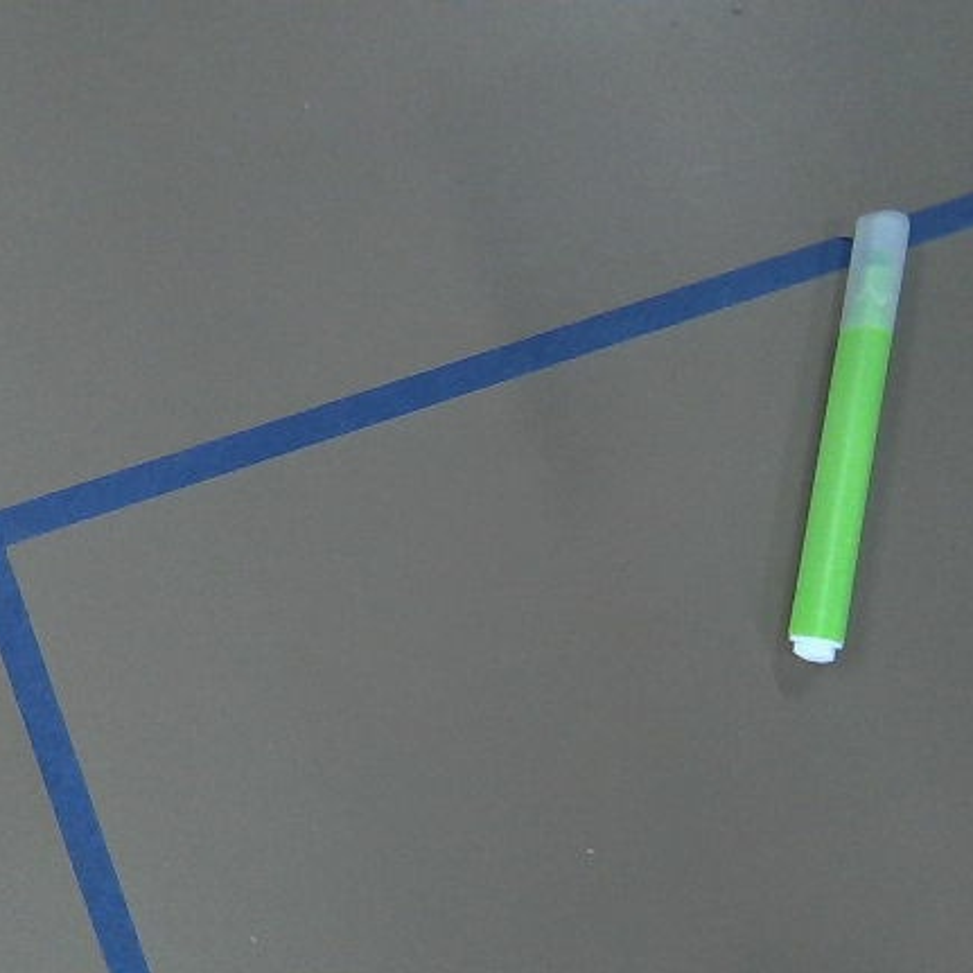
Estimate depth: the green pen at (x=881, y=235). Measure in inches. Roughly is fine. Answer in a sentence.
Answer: The camera sees the green pen at (x=881, y=235) at a depth of 12 inches.
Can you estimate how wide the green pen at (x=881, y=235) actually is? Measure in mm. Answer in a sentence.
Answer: The true width of the green pen at (x=881, y=235) is 15 millimetres.
